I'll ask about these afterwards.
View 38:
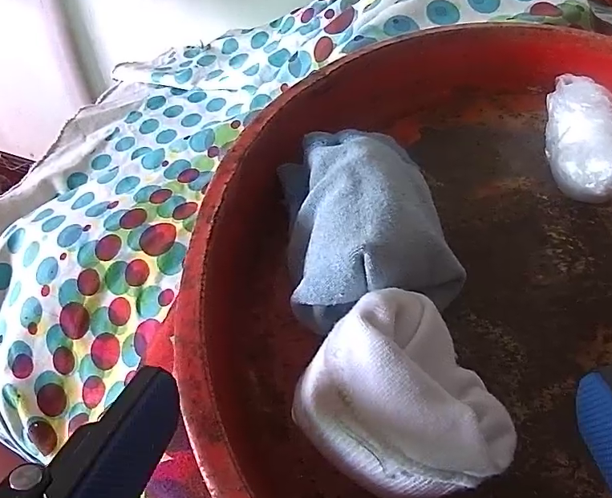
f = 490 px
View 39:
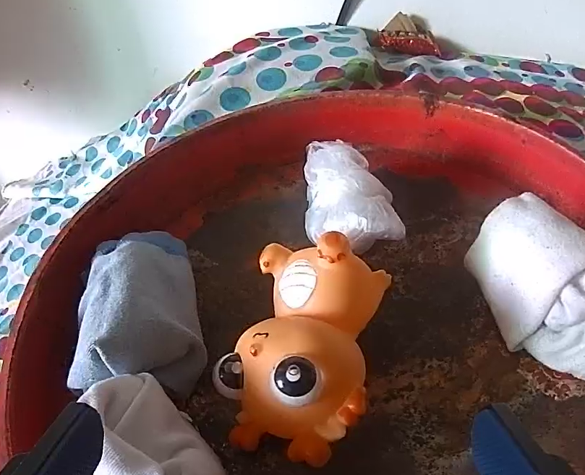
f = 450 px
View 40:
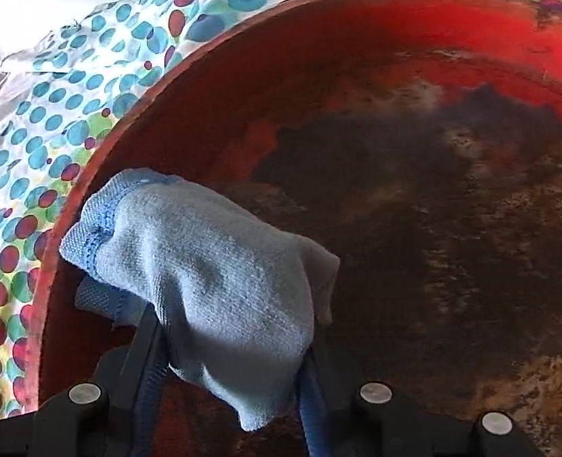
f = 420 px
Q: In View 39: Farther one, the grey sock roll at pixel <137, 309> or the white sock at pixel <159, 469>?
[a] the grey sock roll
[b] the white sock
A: a
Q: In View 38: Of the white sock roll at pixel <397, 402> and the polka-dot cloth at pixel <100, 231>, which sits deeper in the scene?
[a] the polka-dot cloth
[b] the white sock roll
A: a
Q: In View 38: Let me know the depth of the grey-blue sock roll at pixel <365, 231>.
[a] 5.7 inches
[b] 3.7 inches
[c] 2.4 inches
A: a
